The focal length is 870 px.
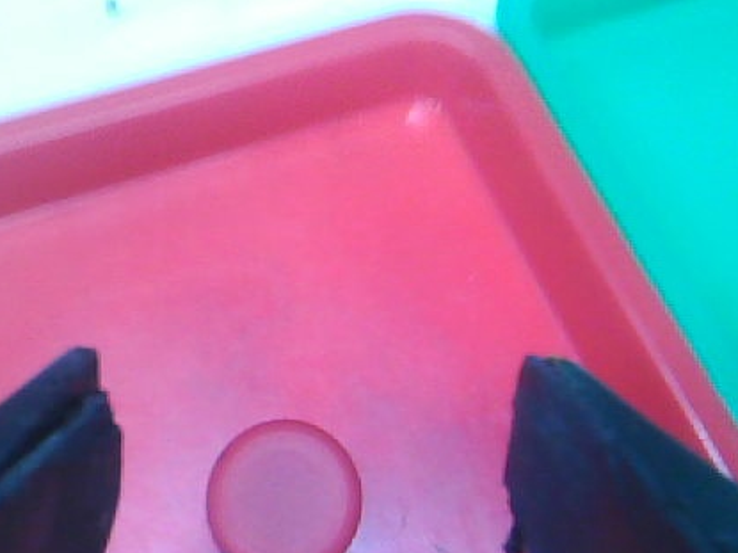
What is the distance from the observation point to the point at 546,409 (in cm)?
10.4

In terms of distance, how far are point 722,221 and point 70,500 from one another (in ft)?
1.021

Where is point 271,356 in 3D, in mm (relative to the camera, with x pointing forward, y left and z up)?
(304, 34, -28)

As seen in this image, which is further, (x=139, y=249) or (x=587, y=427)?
(x=139, y=249)

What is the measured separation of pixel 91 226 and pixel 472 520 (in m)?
0.168

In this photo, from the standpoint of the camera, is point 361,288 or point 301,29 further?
point 301,29

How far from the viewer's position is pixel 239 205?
32.7cm

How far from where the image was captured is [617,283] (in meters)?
0.297

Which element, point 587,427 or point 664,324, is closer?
point 587,427

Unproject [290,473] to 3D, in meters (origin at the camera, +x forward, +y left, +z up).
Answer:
(0.216, 0.019, -0.048)

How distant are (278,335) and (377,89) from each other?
0.351ft

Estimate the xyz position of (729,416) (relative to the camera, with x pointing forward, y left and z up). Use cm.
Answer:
(28.1, -11.1, -4.3)

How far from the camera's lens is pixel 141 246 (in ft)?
1.036

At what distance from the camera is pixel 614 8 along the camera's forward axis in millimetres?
384

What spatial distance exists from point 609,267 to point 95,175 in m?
0.185

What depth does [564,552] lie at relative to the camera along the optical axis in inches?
4.00

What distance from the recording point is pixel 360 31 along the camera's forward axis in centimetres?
33.1

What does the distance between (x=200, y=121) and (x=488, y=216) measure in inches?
4.55

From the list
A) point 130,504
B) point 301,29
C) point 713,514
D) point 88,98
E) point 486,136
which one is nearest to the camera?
point 713,514

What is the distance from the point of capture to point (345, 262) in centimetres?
32.3

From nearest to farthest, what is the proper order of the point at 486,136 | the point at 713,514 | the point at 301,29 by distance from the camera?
the point at 713,514 → the point at 486,136 → the point at 301,29

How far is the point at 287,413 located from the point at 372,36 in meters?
0.145

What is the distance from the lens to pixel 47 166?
30.3 centimetres
